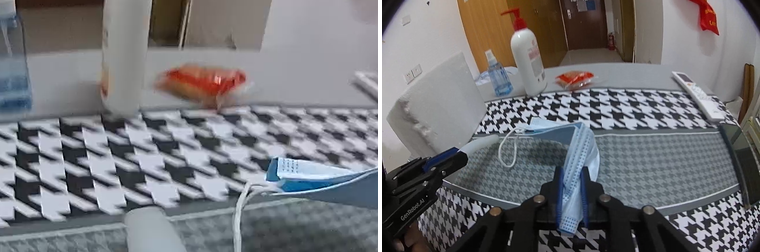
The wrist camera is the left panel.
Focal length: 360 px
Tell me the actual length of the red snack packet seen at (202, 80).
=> I make the red snack packet seen at (202, 80) about 3.1 inches.
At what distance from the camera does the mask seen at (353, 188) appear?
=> I'd estimate 7.1 inches.
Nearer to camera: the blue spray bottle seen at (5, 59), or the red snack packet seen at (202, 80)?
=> It's the blue spray bottle.
